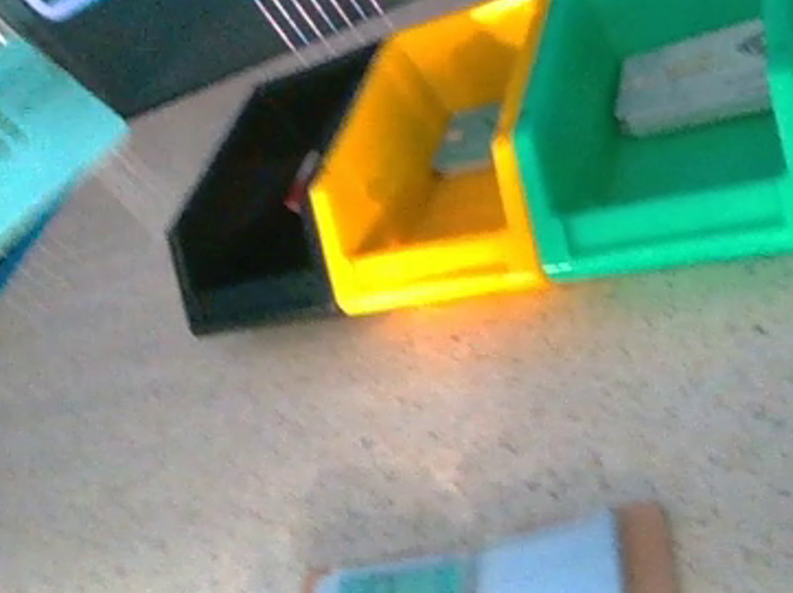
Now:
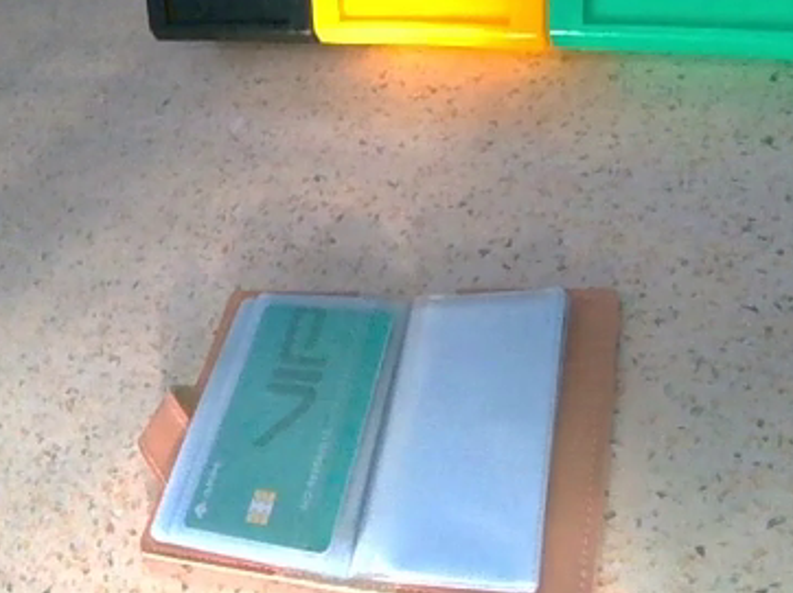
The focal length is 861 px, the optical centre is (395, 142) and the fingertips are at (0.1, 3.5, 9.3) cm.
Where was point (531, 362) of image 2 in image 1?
[596, 588]
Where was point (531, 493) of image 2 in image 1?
out of view
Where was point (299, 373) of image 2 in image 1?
out of view
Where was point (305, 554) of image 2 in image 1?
out of view
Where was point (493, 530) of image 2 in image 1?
out of view
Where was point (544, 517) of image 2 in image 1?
out of view
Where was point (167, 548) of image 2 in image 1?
out of view
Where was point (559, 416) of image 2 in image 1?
out of view
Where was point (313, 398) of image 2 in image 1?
out of view
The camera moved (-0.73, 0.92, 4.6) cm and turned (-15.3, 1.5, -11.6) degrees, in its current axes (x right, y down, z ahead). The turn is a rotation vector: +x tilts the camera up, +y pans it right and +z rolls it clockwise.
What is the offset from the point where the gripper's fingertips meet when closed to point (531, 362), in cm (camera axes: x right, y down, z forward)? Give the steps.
Same point in image 1: (596, 588)
Lens distortion: small
Corrected for the turn = (596, 588) rotated by (15.3, -1.5, 11.6) degrees = (492, 351)
Shift in x = 492 - 531 = -39 px
Pixels from centre = 492 - 395 = 97 px
Depth = (focal length * move right - pixels from centre * move ahead) / shift = (861 * (-0.73) - 97 * 4.6) / (-39) = (-628.53 - 446.2) / (-39) = -1074.73 / (-39) = 27.6 cm
Right of the camera = (x - centre x) * depth / focal length = (531 - 395) * 27.6 / 861 = 4.4 cm
Down from the camera = (y - centre y) * depth / focal length = (362 - 142) * 27.6 / 861 = 7.1 cm
Offset = (right, down, depth) - fingertips = (4.4, 7.1, 27.6) - (0.1, 3.5, 9.3) = (4.3, 3.6, 18.3) cm
Between the fingers? no
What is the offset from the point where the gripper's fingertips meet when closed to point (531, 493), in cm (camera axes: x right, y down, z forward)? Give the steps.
Same point in image 1: out of view, so can't triangulate
Depth: about 25.0 cm
Right of the camera = (x - centre x) * depth / focal length = (531 - 395) * 25.0 / 861 = 3.9 cm
Down from the camera = (y - centre y) * depth / focal length = (493 - 142) * 25.0 / 861 = 10.2 cm
Offset = (right, down, depth) - fingertips = (3.9, 10.2, 25.0) - (0.1, 3.5, 9.3) = (3.8, 6.7, 15.7) cm
Between the fingers? no
